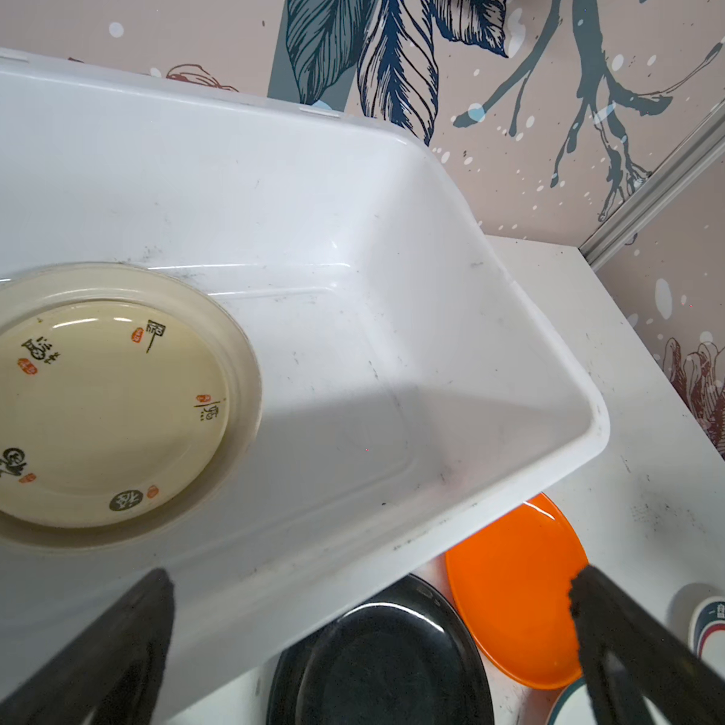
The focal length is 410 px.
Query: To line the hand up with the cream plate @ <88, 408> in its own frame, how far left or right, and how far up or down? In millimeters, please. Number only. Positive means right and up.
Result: -186, -65
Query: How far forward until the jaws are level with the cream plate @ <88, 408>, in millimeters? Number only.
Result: 169
